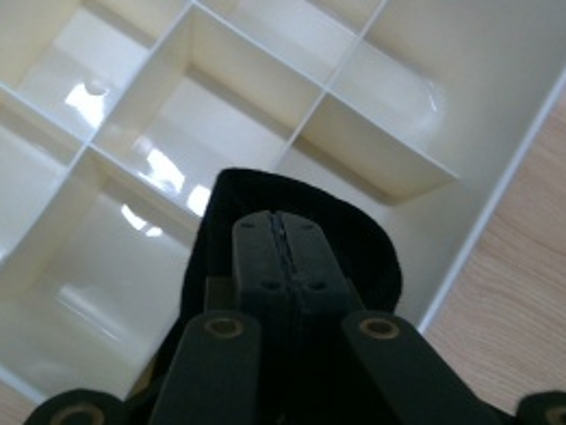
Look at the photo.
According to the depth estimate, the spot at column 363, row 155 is 8 in from the camera.
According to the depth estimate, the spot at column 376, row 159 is 8 in from the camera.
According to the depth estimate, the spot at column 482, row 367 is 9 in from the camera.
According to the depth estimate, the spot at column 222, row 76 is 8 in from the camera.
